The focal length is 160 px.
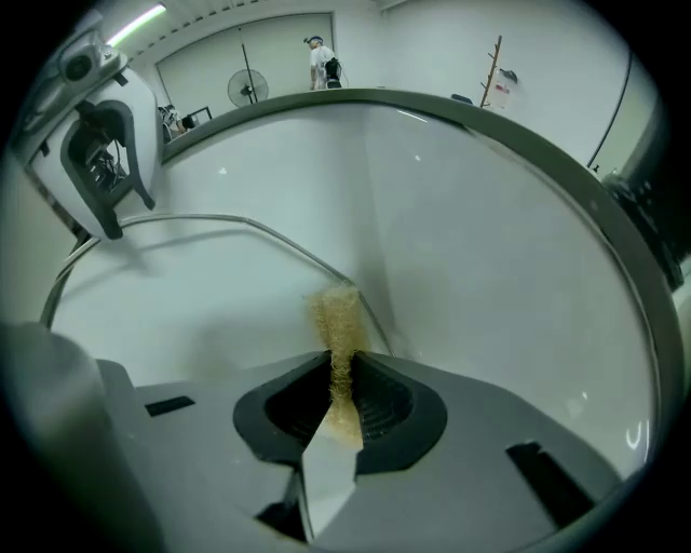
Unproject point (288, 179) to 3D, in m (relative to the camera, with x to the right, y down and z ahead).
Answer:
(-0.052, -0.087, 0.136)

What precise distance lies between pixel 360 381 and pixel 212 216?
0.19 m

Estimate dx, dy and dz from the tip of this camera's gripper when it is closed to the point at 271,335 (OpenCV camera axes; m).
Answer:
(-0.061, 0.005, 0.032)

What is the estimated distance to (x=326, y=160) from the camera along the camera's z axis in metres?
0.13

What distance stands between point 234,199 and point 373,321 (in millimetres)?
176

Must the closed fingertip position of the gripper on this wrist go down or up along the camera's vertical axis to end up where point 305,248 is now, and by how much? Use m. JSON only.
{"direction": "up", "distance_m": 0.076}

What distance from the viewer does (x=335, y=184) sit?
136mm

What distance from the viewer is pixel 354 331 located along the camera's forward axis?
0.11 m

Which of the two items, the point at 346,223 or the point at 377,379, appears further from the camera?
the point at 346,223

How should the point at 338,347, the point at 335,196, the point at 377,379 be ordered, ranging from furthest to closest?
the point at 335,196 → the point at 338,347 → the point at 377,379

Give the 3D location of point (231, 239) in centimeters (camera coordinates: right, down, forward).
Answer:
(-11.0, -3.3, 13.9)

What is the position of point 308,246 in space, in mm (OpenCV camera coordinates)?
(-35, -25, 154)

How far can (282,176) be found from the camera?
0.13 m

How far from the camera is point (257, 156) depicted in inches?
4.87

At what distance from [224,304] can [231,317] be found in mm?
15

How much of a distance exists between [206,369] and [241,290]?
8.9 centimetres

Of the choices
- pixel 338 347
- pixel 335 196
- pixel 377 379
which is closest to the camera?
pixel 377 379

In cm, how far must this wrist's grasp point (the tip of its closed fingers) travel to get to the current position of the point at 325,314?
2.5

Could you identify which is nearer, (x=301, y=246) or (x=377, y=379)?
(x=377, y=379)

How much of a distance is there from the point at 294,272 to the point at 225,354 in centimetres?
10.3

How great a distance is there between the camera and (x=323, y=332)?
114mm

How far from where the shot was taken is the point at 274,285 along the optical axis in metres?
0.15

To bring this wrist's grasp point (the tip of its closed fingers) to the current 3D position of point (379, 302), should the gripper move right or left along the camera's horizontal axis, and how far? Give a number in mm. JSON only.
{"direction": "right", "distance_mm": 39}

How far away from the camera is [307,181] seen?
137 millimetres

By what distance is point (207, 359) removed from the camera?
11.6 cm

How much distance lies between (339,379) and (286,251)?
0.12 meters
